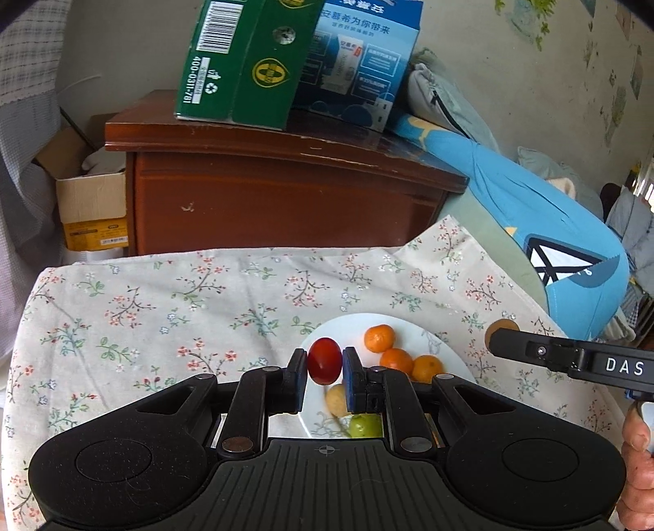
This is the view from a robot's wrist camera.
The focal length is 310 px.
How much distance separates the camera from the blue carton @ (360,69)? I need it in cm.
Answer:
45.9 centimetres
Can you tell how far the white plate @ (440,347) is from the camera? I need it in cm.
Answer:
33.6 centimetres
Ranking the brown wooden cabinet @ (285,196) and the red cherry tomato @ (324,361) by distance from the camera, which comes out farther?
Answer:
the brown wooden cabinet
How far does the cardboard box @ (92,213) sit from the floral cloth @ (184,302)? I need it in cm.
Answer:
24.8 centimetres
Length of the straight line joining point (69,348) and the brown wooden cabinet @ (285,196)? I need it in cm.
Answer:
29.0 centimetres
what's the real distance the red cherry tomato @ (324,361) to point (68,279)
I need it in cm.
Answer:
31.1 centimetres
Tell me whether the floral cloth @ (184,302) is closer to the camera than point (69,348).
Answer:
nope
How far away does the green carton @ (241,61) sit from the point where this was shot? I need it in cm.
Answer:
22.0 centimetres
